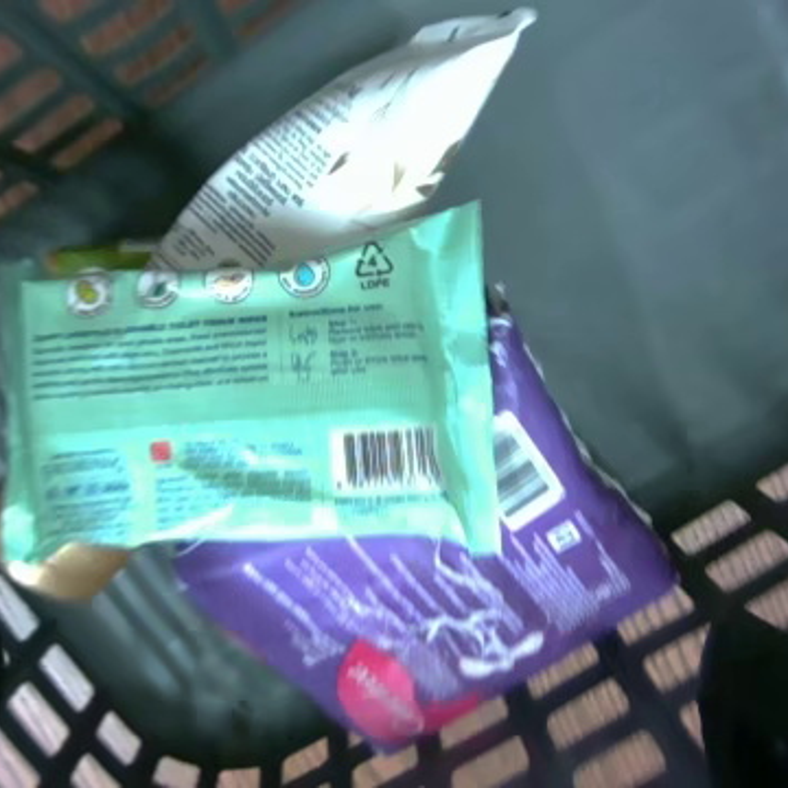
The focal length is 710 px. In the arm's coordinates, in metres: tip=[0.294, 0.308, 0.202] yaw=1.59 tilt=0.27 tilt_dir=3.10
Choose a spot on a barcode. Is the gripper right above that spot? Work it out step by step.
Barcode: pixel (384, 458)
Where the gripper would land: (330, 471)
Gap right in the picture ≈ 0.013 m
Gap up in the picture ≈ 0.004 m
Picture right, in the arm's axes = (cos(yaw), sin(yaw)) = (cos(1.59), sin(1.59)) = (-0.019, 1.000)
Picture up, in the arm's axes = (-sin(yaw), cos(yaw)) = (-1.000, -0.019)
Move = gap right × picture right + gap up × picture up = 0.013 × (-0.019, 1.000) + 0.004 × (-1.000, -0.019) = (-0.004, 0.013) m
New position = tip + move = (0.294, 0.308) + (-0.004, 0.013) = (0.290, 0.321) m
Length of the move = √((-0.004)² + 0.013²) = 0.014 m
Lined up (within 0.02 m)? 0.014 < 0.02, so yes
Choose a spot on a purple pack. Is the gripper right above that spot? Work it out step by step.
Purple pack: pixel (408, 627)
Where the gripper would land: (330, 471)
Gap right in the picture ≈ 0.025 m
Gap up in the picture ≈ -0.058 m
Picture right, in the arm's axes = (cos(yaw), sin(yaw)) = (cos(1.59), sin(1.59)) = (-0.019, 1.000)
Picture up, in the arm's axes = (-sin(yaw), cos(yaw)) = (-1.000, -0.019)
Move = gap right × picture right + gap up × picture up = 0.025 × (-0.019, 1.000) + (-0.058) × (-1.000, -0.019) = (0.058, 0.026) m
New position = tip + move = (0.294, 0.308) + (0.058, 0.026) = (0.352, 0.334) m
Length of the move = √(0.058² + 0.026²) = 0.064 m
Lined up (within 0.02 m)? 0.064 ≥ 0.02, so no
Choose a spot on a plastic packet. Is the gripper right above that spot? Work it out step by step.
Plastic packet: pixel (246, 403)
Where the gripper would land: (330, 471)
Gap right in the picture ≈ -0.022 m
Gap up in the picture ≈ 0.016 m
Picture right, in the arm's axes = (cos(yaw), sin(yaw)) = (cos(1.59), sin(1.59)) = (-0.019, 1.000)
Picture up, in the arm's axes = (-sin(yaw), cos(yaw)) = (-1.000, -0.019)
Move = gap right × picture right + gap up × picture up = -0.022 × (-0.019, 1.000) + 0.016 × (-1.000, -0.019) = (-0.016, -0.022) m
New position = tip + move = (0.294, 0.308) + (-0.016, -0.022) = (0.278, 0.286) m
Length of the move = √((-0.016)² + (-0.022)²) = 0.027 m
Lined up (within 0.02 m)? 0.027 ≥ 0.02, so no
